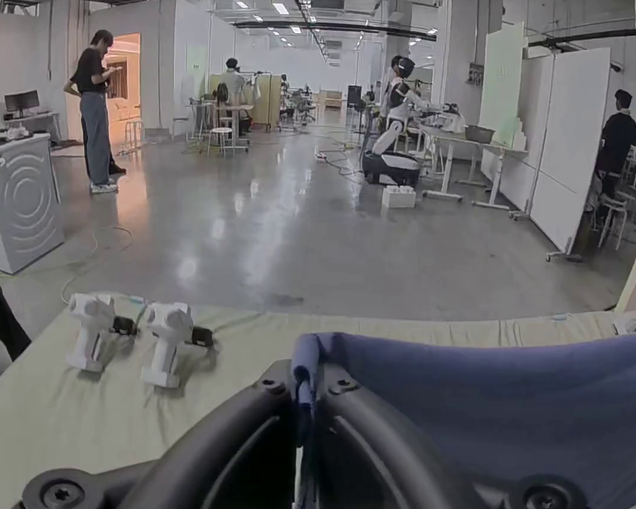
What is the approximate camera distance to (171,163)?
450.9 centimetres

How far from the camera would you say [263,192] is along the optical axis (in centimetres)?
356.2

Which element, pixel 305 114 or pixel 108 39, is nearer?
pixel 108 39

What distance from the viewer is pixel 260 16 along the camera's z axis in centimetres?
584.9

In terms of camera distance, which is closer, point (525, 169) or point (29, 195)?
point (29, 195)

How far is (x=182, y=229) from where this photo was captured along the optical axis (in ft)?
8.560

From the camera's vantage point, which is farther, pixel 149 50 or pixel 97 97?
pixel 149 50

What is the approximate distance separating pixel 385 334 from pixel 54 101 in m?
7.565

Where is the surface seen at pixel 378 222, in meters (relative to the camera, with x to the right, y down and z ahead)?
(0.548, -0.284, 3.005)

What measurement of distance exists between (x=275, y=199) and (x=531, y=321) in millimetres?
2773

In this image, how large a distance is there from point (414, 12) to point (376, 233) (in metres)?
5.633

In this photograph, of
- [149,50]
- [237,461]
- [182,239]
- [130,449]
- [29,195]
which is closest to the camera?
[237,461]

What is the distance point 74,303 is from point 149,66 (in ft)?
22.257

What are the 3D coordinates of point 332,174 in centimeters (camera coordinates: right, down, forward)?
(19.7, -103.5, 431.0)

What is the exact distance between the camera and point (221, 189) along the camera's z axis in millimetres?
3598

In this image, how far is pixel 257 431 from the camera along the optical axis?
7.6 centimetres

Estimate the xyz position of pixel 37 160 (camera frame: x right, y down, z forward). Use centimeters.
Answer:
(-190.1, -58.7, 169.5)

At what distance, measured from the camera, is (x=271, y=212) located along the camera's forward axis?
306.6 cm

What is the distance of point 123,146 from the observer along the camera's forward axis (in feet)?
17.386

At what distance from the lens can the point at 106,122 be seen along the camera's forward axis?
2.951 metres

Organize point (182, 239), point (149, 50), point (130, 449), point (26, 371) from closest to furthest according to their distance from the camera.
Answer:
point (130, 449) < point (26, 371) < point (182, 239) < point (149, 50)

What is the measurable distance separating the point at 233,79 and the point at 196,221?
396.6cm

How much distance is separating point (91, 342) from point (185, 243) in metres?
1.759
